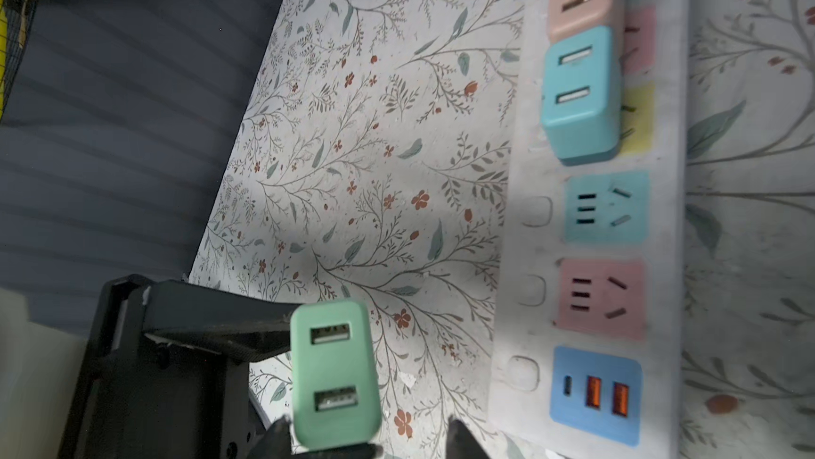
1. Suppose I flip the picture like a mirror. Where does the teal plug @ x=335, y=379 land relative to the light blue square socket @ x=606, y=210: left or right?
right
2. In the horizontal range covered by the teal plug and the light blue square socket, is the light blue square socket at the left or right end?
right
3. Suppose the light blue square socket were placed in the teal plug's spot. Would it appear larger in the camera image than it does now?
yes
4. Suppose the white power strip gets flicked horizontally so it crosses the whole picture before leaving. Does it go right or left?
left
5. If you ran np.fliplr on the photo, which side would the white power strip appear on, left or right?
left
